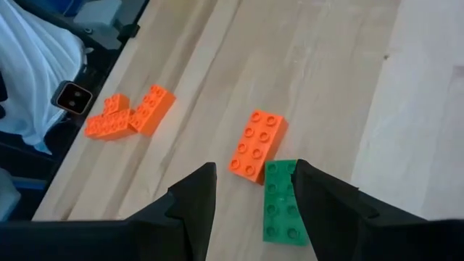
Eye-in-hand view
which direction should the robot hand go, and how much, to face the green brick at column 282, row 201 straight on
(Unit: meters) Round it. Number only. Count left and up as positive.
-0.03, -0.06
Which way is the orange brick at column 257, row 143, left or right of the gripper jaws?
right
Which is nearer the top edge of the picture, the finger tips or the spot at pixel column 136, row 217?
the finger tips
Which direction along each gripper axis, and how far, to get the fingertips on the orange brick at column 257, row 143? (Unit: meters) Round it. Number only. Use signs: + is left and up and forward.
-0.01, -0.03, 0.10
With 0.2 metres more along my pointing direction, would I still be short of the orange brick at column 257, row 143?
nope
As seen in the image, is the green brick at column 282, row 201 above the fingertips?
nope
